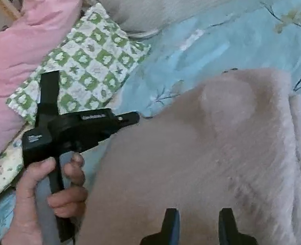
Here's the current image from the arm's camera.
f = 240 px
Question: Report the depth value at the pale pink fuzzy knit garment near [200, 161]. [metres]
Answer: Around 0.174 metres.

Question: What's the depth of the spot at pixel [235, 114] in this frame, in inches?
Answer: About 7.2 inches.

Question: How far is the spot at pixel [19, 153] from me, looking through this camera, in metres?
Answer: About 0.547 metres from the camera.

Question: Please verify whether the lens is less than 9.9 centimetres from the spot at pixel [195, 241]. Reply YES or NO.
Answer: NO

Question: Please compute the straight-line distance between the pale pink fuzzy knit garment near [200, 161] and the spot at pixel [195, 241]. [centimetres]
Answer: They're about 6.1 centimetres apart.

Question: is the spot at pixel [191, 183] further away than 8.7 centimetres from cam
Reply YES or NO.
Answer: YES

